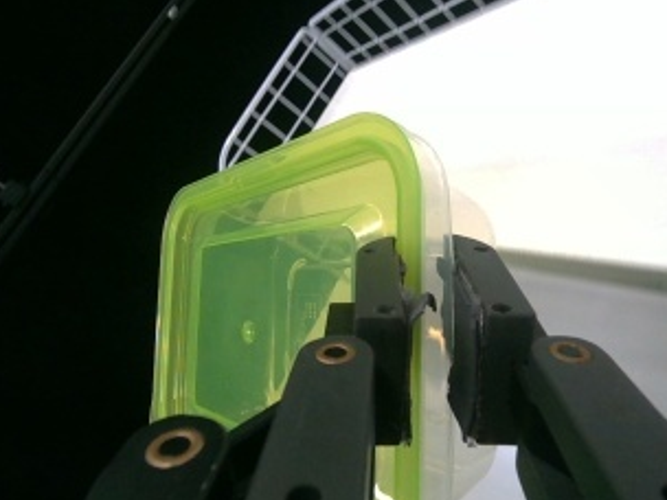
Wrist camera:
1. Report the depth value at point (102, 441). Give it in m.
Point (102, 441) sits about 1.171 m away.
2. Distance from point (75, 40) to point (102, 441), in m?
About 0.896 m apart.
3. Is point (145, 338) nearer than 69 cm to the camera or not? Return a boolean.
False
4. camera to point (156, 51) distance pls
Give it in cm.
I'd estimate 110.4 cm.
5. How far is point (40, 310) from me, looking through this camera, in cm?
Roughly 107.8 cm.
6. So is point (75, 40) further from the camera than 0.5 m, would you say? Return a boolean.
True
